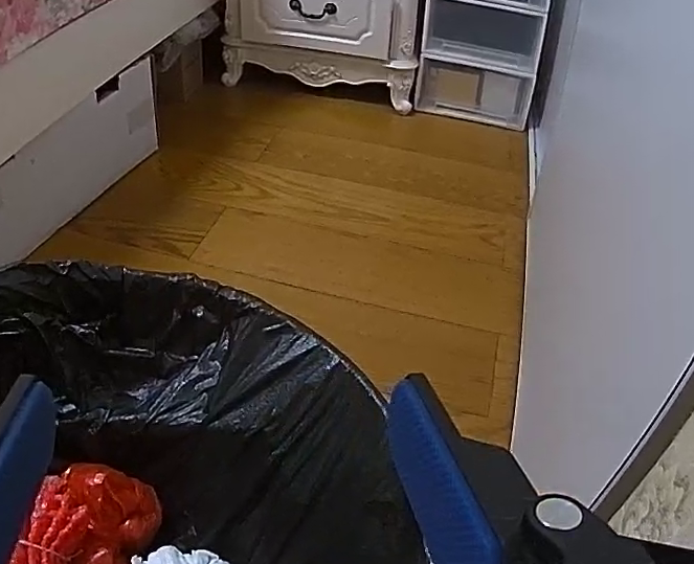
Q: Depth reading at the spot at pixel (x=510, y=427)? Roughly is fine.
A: Its depth is about 97 centimeters.
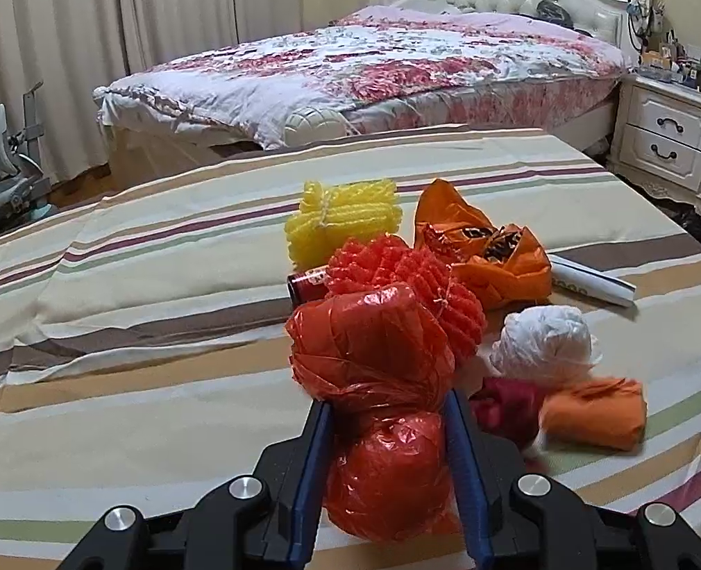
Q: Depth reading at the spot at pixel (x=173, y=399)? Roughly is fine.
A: Its depth is about 21 centimeters.
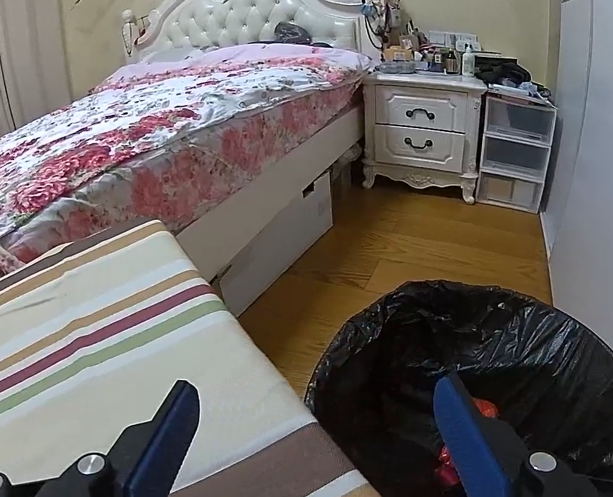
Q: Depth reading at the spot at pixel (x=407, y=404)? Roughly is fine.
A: Its depth is about 32 centimeters.
